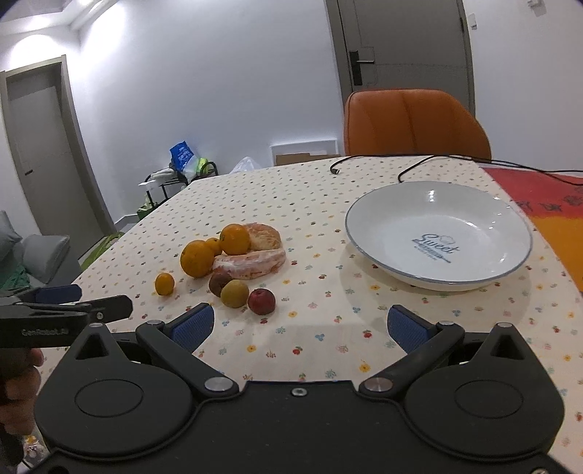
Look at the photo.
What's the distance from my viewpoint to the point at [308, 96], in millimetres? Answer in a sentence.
The estimated depth of the point at [308, 96] from the camera is 1605 millimetres.

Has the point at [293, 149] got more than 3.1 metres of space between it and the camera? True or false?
false

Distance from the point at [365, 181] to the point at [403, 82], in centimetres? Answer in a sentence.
The point at [365, 181] lies at a distance from the point at [403, 82] of about 139.7 centimetres.

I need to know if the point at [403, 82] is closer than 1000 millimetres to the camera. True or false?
false

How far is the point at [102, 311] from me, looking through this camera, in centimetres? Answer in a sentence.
From where the picture was taken, the point at [102, 311] is about 16.1 centimetres away.

